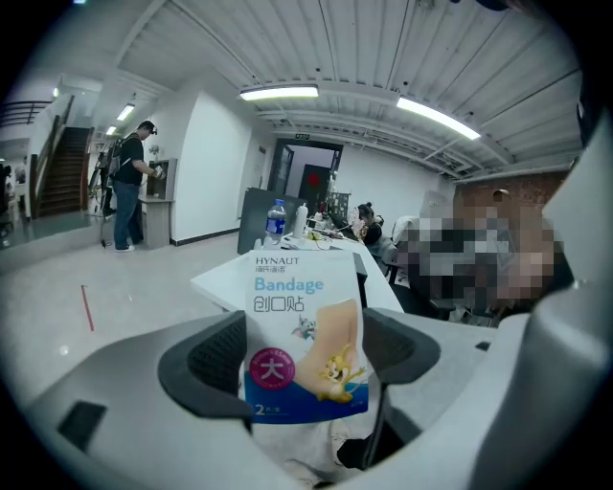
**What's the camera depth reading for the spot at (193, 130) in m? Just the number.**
1.44

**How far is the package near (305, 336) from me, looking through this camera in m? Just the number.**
0.08

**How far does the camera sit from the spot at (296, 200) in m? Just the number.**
0.87

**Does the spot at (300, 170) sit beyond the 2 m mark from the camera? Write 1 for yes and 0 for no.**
1

